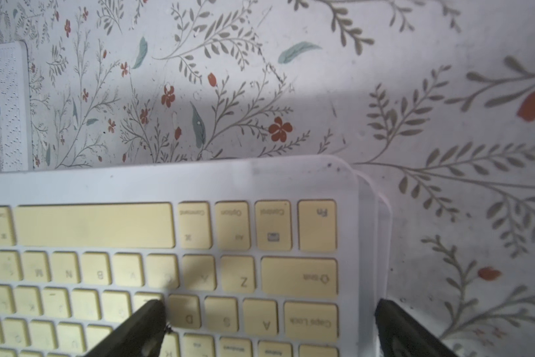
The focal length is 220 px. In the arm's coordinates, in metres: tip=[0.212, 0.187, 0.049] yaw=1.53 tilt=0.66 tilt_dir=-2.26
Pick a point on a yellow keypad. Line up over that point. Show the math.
Yellow keypad: pixel (195, 232)
Going straight down, the gripper lands at: (272, 314)
Gap right in the picture: about -0.025 m
Gap up in the picture: about 0.034 m
Picture right, in the arm's axes = (cos(yaw), sin(yaw)) = (cos(1.53), sin(1.53)) = (0.041, 0.999)
Picture up, in the arm's axes = (-sin(yaw), cos(yaw)) = (-0.999, 0.041)
Move = gap right * picture right + gap up * picture up = -0.025 * (0.041, 0.999) + 0.034 * (-0.999, 0.041) = (-0.035, -0.024) m
New position = tip + move = (0.212, 0.187) + (-0.035, -0.024) = (0.177, 0.163) m
Distance to move = sqrt((-0.035)^2 + (-0.024)^2) = 0.042 m
Already lined up (within 0.02 m)? 0.042 >= 0.02, so no
